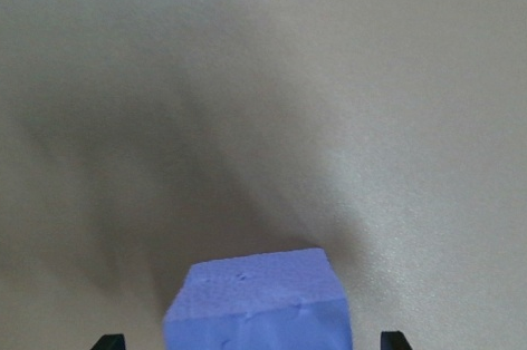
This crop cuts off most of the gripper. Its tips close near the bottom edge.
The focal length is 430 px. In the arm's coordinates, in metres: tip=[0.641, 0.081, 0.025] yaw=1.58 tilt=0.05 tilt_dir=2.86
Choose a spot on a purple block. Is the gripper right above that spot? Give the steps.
Purple block: pixel (256, 326)
Spot straight below the gripper: (254, 339)
Gap right in the image ≈ 0.002 m
Gap up in the image ≈ 0.019 m
Image right, in the arm's axes = (cos(yaw), sin(yaw)) = (cos(1.58), sin(1.58)) = (-0.009, 1.000)
Image up, in the arm's axes = (-sin(yaw), cos(yaw)) = (-1.000, -0.009)
Move = gap right * image right + gap up * image up = 0.002 * (-0.009, 1.000) + 0.019 * (-1.000, -0.009) = (-0.019, 0.002) m
Target = tip + move = (0.641, 0.081) + (-0.019, 0.002) = (0.622, 0.083) m
Length of the move = sqrt((-0.019)^2 + 0.002^2) = 0.019 m
Lined up (within 0.02 m)? 0.019 < 0.02, so yes
